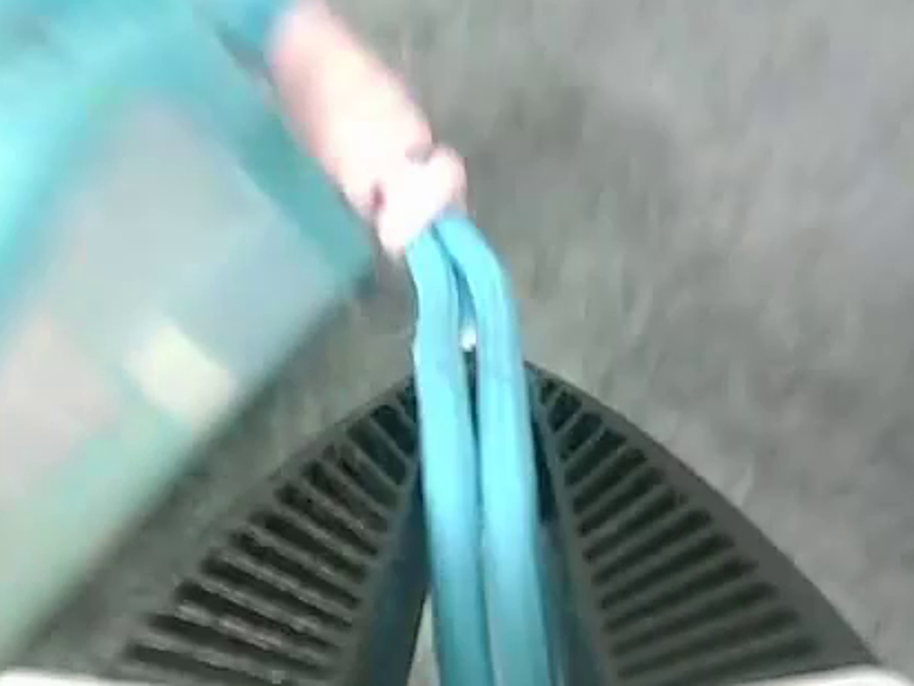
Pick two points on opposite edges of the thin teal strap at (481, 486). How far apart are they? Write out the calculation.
Real span ≈ 1.3 cm
Edges: (424, 493), (536, 480)
Span in pixels = √((536 - 424)² + (493 - 480)²) = 113 px
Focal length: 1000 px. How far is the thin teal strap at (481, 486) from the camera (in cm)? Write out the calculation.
Depth = focal length × real span / span in pixels = 1000 × 1.3 / 113 = 11.5 cm
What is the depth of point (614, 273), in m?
0.231
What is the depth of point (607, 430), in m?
0.118
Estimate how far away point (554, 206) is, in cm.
23.3
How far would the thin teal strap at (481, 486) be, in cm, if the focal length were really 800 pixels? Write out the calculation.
Depth = focal length × real span / span in pixels = 800 × 1.3 / 113 = 9.2 cm
